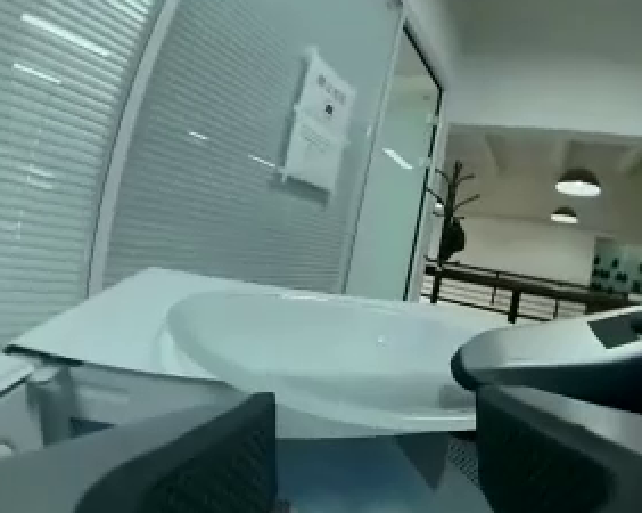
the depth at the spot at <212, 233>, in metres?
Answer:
~0.953 metres
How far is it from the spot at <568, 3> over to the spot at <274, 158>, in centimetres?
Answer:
~264.8 centimetres
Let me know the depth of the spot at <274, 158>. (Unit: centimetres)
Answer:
~107.3 centimetres
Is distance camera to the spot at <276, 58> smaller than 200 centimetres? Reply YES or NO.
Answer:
YES
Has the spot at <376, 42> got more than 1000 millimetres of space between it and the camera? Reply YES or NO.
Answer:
YES
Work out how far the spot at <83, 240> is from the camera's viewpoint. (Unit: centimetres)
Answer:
~67.4 centimetres
